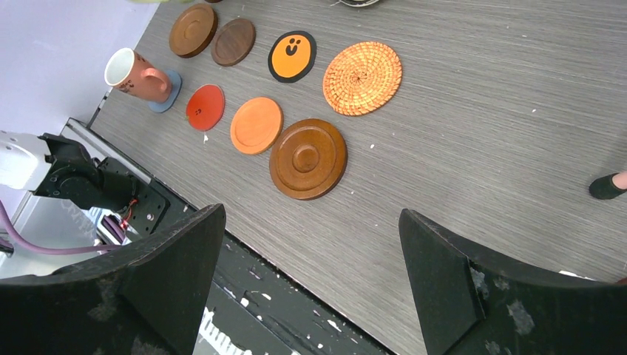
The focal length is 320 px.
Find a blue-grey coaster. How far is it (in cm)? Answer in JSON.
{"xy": [160, 107], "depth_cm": 58.1}
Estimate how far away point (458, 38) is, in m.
0.383
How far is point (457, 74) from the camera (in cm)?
37.3
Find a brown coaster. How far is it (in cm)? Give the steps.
Position in the image: (310, 153)
Endpoints: (308, 119), (308, 199)
Size in pixels = 199 - 119 = 80 px
Actual size ≈ 10.8 cm
Depth = focal length * actual size / size in pixels = 320 * 10.8 / 80 = 43.2 cm
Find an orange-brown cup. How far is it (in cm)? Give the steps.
Position in the image: (131, 74)
Endpoints: (131, 94), (147, 61)
Size in pixels = sqrt((147 - 131)^2 + (94 - 61)^2) = 37 px
Actual size ≈ 6.0 cm
Depth = focal length * actual size / size in pixels = 320 * 6.0 / 37 = 51.9 cm
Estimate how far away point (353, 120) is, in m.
0.414
